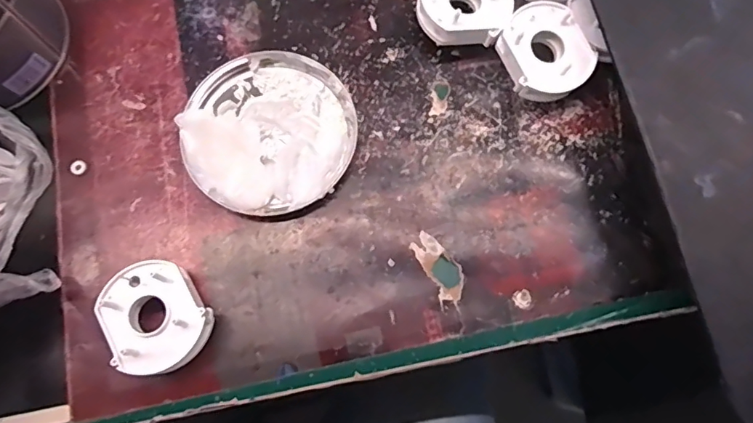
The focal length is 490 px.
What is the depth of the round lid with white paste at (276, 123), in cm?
36.8
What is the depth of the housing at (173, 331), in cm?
32.7
